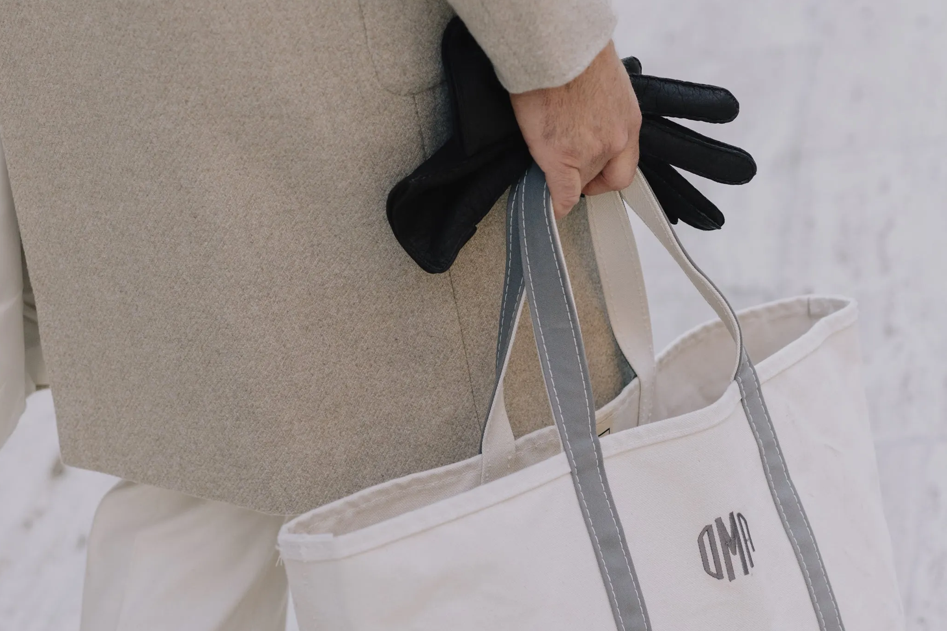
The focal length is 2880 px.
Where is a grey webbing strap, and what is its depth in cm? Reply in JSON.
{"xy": [611, 537], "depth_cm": 185.6}
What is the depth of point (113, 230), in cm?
191.1
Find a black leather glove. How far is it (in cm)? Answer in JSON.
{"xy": [506, 153], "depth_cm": 184.4}
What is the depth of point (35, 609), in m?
2.884
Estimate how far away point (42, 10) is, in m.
1.875
